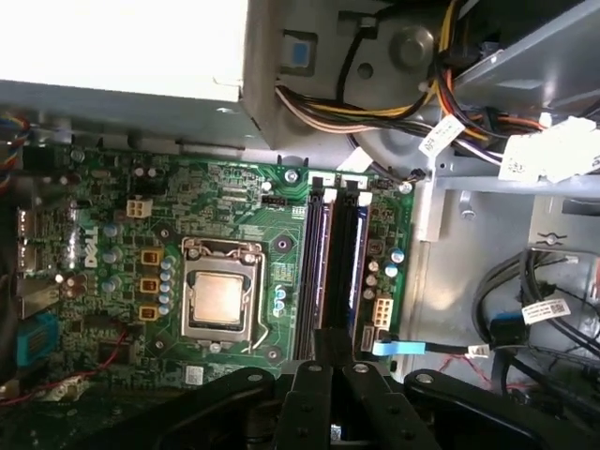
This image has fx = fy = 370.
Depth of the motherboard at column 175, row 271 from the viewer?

24 centimetres.

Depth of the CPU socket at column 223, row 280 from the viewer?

23 centimetres.

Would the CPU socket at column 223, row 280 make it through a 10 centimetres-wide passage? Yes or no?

Yes.

